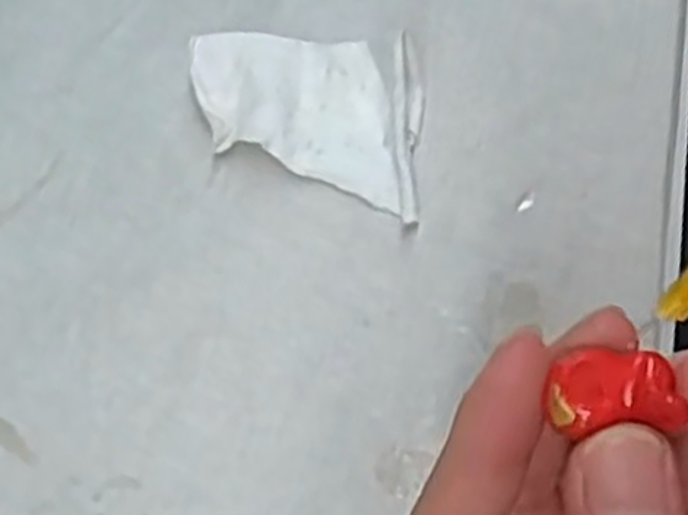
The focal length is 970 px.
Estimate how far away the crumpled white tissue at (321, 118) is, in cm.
27.0
